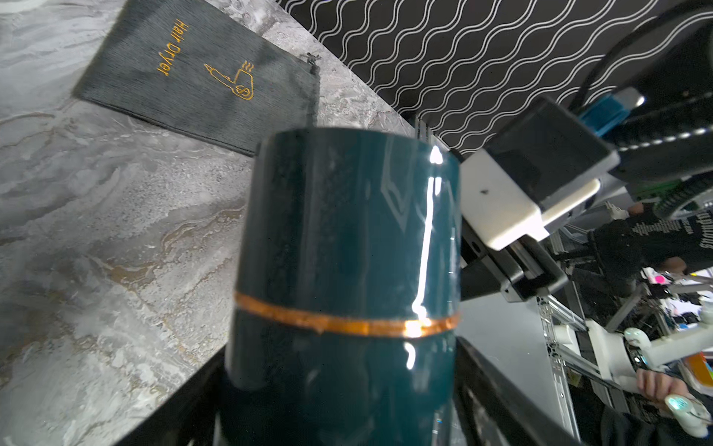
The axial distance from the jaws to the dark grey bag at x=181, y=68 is 279 millimetres.
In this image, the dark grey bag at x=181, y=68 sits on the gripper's left.
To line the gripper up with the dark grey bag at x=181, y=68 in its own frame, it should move 205 millimetres to the left and 95 millimetres up.
